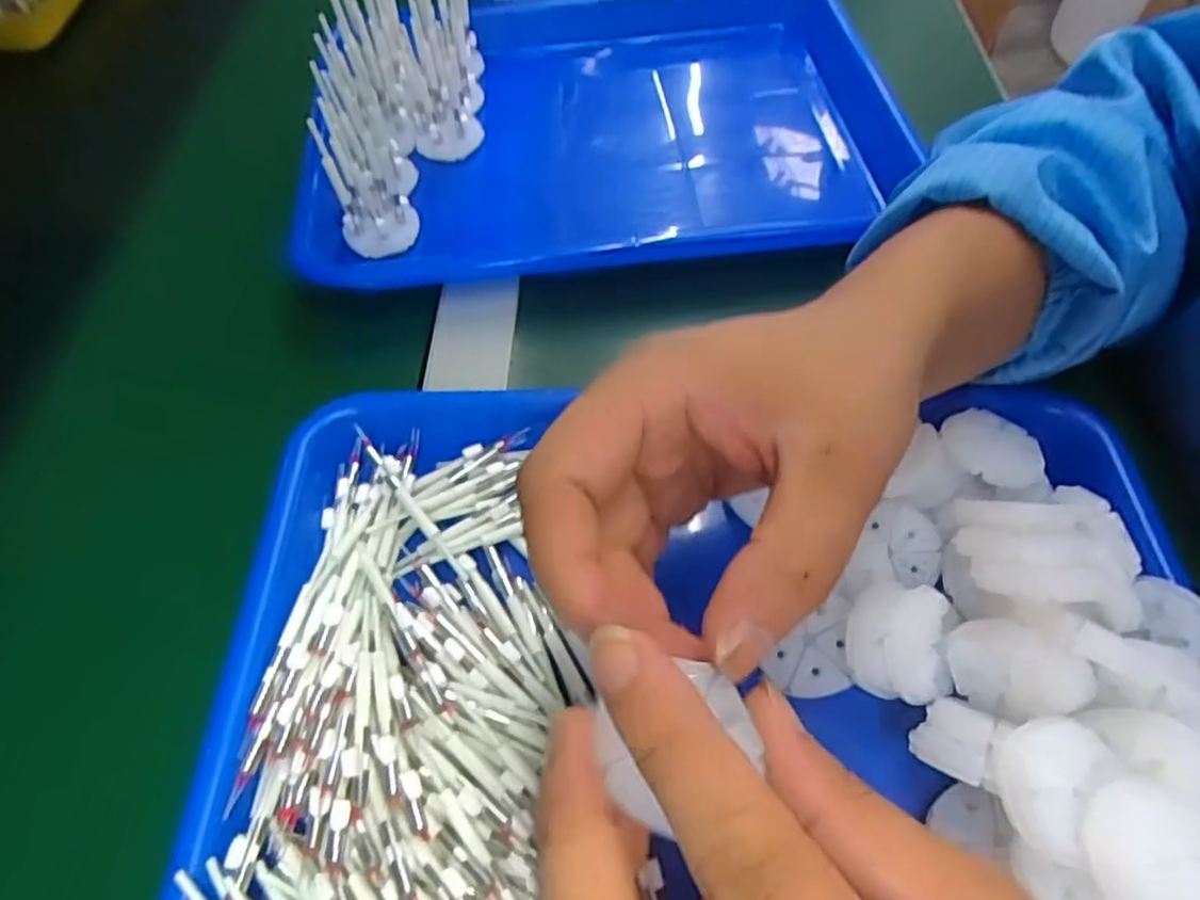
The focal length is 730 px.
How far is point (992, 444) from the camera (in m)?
0.279
